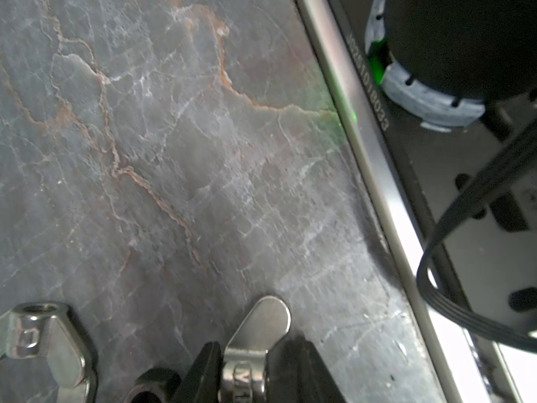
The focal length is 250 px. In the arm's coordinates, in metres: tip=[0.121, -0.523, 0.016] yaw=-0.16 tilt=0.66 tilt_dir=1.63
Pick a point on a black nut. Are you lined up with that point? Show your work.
Black nut: pixel (148, 398)
Spot straight below the gripper: (255, 360)
Gap right in the picture ≈ -0.043 m
Gap up in the picture ≈ -0.016 m
Picture right, in the arm's axes = (cos(yaw), sin(yaw)) = (cos(-0.16), sin(-0.16)) = (0.987, -0.159)
Picture up, in the arm's axes = (-sin(yaw), cos(yaw)) = (0.159, 0.987)
Move = gap right × picture right + gap up × picture up = -0.043 × (0.987, -0.159) + (-0.016) × (0.159, 0.987) = (-0.045, -0.009) m
Target = tip + move = (0.121, -0.523) + (-0.045, -0.009) = (0.076, -0.532) m
Length of the move = √((-0.045)² + (-0.009)²) = 0.046 m
Lined up (within 0.02 m)? 0.046 ≥ 0.02, so no
